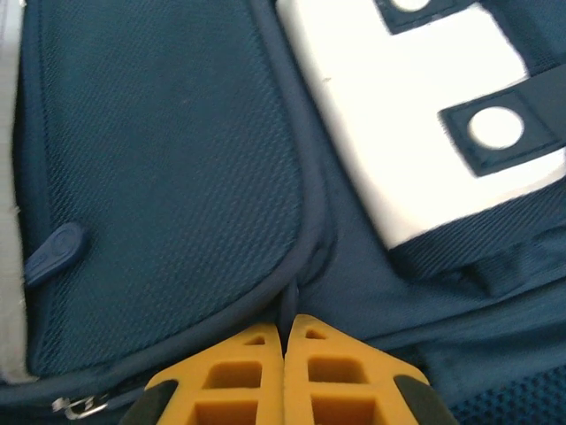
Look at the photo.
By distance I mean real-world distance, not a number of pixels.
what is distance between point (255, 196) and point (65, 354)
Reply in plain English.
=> Measured point to point, point (255, 196) and point (65, 354) are 6.9 cm apart.
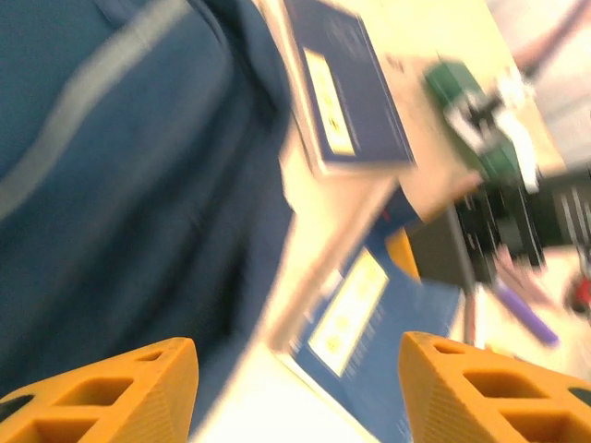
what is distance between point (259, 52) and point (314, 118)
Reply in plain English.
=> Measured point to point, point (259, 52) and point (314, 118) are 10.8 cm apart.
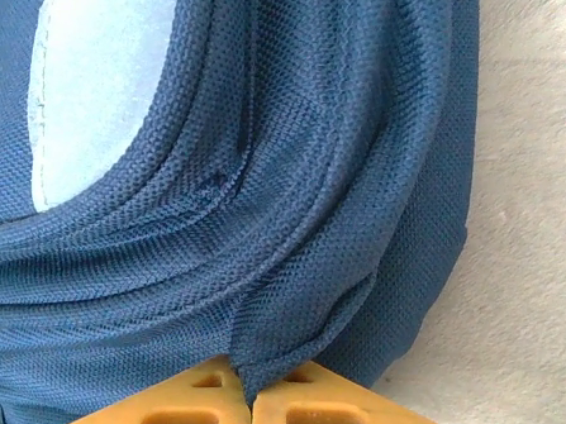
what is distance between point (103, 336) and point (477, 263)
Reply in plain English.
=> Measured point to point, point (103, 336) and point (477, 263) are 8.2 cm apart.
